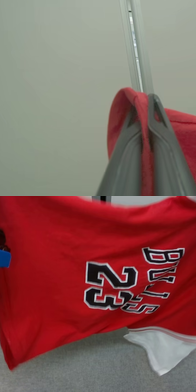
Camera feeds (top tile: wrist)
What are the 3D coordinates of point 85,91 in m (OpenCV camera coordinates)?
(-0.035, -0.021, 0.593)

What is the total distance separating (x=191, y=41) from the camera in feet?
2.039

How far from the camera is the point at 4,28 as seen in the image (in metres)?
0.583

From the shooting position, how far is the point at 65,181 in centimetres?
57.4

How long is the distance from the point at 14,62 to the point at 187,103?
567 mm

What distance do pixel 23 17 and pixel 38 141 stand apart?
0.361 m

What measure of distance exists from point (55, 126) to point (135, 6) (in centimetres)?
47.4

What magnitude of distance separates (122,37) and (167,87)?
0.236 metres

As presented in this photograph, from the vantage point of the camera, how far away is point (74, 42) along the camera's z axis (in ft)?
1.955

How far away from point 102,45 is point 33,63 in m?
0.207

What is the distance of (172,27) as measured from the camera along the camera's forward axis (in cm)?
62.0

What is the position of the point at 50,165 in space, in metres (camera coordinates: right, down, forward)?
(-0.128, 0.190, 0.573)

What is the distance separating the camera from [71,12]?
600 millimetres

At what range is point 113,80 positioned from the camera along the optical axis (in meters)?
0.601

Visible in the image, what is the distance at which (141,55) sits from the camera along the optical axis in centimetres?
60.6

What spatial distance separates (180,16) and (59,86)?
505 mm

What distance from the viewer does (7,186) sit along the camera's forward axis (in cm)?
56.0

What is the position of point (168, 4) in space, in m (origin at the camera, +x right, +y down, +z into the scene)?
(0.256, -0.356, 0.622)
